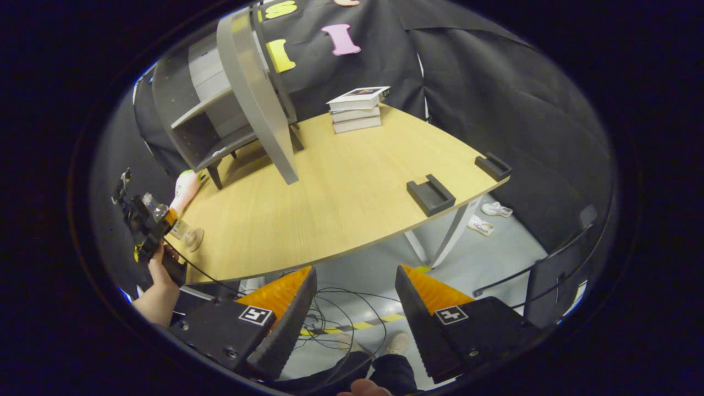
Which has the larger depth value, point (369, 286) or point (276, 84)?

point (369, 286)

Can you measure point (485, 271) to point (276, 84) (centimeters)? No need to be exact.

around 129 cm

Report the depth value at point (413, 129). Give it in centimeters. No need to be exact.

around 47 cm

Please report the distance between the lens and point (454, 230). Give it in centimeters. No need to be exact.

around 42 cm

